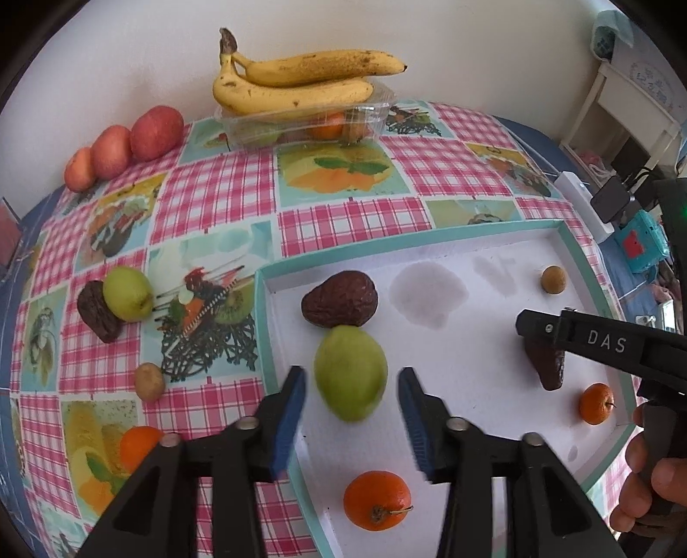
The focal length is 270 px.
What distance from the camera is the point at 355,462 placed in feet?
0.408

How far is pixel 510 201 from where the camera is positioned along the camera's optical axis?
23.3cm

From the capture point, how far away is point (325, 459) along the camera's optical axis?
12.5 cm

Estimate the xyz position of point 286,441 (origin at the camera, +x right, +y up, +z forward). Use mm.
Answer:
(-19, -51, 73)

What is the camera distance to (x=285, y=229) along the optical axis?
7.78 inches

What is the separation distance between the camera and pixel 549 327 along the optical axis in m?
0.133

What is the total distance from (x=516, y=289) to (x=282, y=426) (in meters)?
0.201

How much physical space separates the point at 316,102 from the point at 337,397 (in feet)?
0.801

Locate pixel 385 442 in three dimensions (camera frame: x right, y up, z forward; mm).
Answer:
(24, -93, 130)

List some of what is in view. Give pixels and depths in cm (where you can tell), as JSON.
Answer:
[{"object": "bananas", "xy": [293, 89], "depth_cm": 20.9}, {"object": "clear plastic box", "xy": [301, 126]}, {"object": "green pear", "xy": [350, 373], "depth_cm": 11.8}]

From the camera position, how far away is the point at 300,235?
0.645ft

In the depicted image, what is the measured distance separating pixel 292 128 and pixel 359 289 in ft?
0.583

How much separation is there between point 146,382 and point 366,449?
0.463ft

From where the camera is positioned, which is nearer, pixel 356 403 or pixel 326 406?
pixel 356 403

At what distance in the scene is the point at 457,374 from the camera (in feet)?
0.498

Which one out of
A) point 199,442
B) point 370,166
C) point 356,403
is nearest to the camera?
point 199,442

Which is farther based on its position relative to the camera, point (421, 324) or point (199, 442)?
point (421, 324)

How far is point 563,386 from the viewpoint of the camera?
146 millimetres
